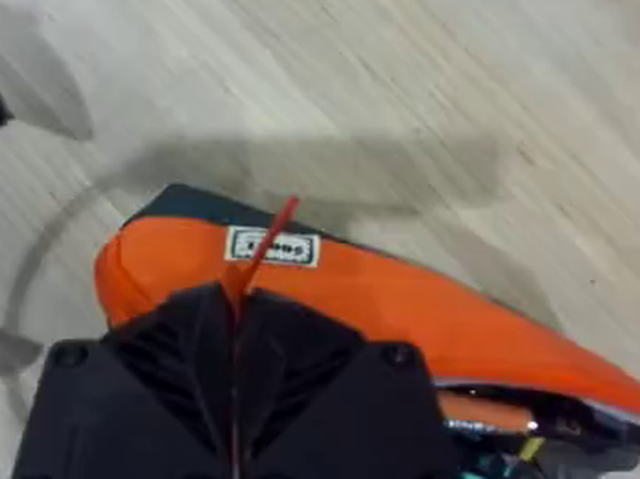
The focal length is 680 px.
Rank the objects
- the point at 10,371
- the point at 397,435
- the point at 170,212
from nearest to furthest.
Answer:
the point at 397,435 < the point at 170,212 < the point at 10,371

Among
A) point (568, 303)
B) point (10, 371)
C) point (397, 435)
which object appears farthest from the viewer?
point (568, 303)

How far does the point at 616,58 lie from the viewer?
32.7cm

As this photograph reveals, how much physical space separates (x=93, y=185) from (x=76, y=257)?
3.4 cm

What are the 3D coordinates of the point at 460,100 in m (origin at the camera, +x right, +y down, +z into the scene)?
(0.062, -0.063, 0.318)

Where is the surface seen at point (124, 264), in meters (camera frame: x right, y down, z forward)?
(-0.070, 0.009, 0.236)

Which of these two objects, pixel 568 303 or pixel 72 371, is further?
pixel 568 303

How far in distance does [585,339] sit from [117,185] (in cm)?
22.9

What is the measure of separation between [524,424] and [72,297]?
20.0cm

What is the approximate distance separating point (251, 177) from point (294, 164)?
20 millimetres

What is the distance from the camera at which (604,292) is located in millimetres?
332

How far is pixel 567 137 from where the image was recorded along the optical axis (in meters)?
0.33

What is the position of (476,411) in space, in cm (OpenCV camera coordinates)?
(6.1, 6.8, 27.5)

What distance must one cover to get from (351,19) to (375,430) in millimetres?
232

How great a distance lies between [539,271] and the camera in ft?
1.07

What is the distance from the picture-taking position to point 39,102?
29.3 cm

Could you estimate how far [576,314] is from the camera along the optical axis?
0.33m

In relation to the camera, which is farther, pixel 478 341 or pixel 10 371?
pixel 10 371

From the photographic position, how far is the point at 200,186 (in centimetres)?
30.5

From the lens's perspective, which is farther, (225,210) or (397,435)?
(225,210)

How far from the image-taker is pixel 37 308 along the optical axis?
0.30 meters

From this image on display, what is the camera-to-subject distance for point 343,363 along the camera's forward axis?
13.7cm

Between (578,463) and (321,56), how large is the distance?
0.678ft
